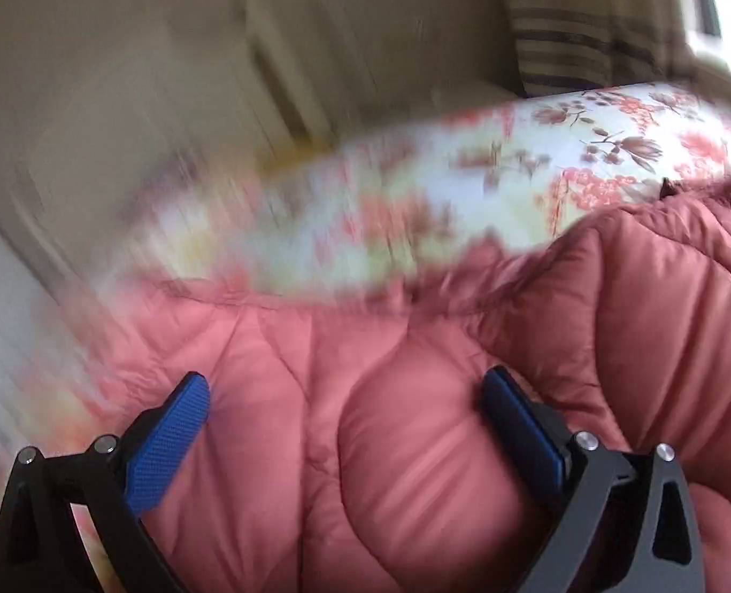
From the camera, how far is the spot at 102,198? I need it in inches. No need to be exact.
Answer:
around 37 inches
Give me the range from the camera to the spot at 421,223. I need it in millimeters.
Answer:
around 230 millimeters
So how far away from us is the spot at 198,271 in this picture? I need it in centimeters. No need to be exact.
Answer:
around 29 centimeters
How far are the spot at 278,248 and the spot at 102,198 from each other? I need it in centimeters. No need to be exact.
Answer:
around 123 centimeters
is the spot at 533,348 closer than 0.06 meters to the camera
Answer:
no
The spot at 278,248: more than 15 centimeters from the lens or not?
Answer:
yes
